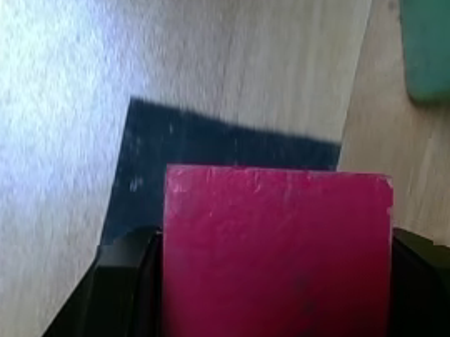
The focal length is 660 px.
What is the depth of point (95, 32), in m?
0.14
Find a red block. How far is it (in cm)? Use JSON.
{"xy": [277, 256], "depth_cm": 11.4}
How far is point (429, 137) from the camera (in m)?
0.15
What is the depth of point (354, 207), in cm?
11.4
